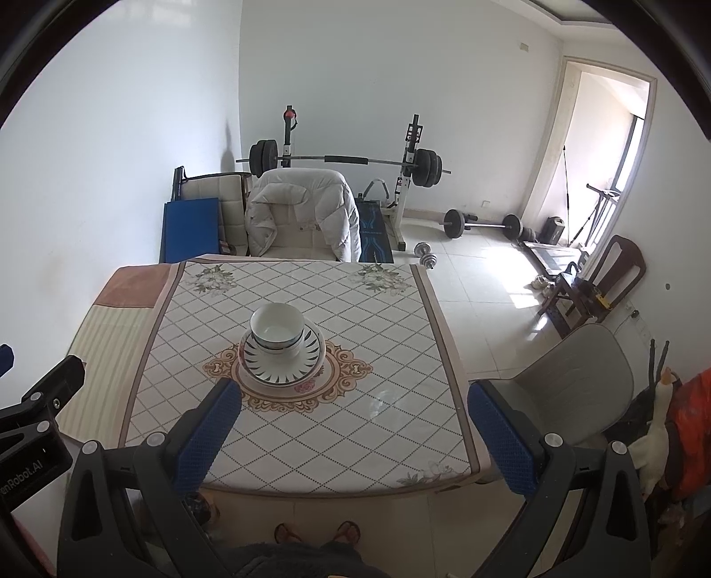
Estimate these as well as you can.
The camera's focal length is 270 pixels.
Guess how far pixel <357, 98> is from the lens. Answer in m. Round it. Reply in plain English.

Pixel <357, 98> has a depth from the camera of 1.8 m.

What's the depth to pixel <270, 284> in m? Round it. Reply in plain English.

The image puts pixel <270, 284> at a depth of 0.8 m.

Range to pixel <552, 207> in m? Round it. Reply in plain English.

Pixel <552, 207> is at a depth of 2.4 m.

